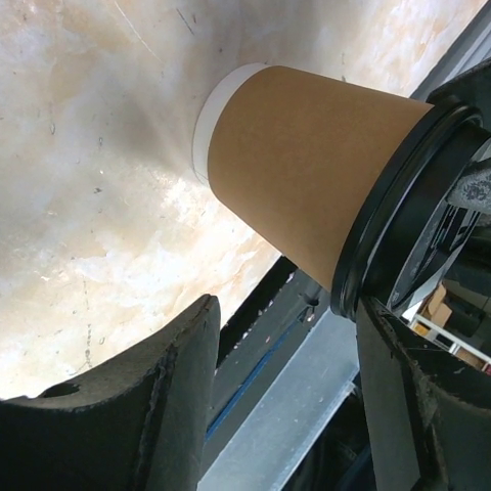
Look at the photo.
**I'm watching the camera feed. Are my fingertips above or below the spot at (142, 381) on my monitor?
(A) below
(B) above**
B

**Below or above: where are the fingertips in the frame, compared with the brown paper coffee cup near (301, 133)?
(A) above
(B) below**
B

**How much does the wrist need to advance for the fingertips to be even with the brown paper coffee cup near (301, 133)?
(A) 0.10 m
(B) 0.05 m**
B

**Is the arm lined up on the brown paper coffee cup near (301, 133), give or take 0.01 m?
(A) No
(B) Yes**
A

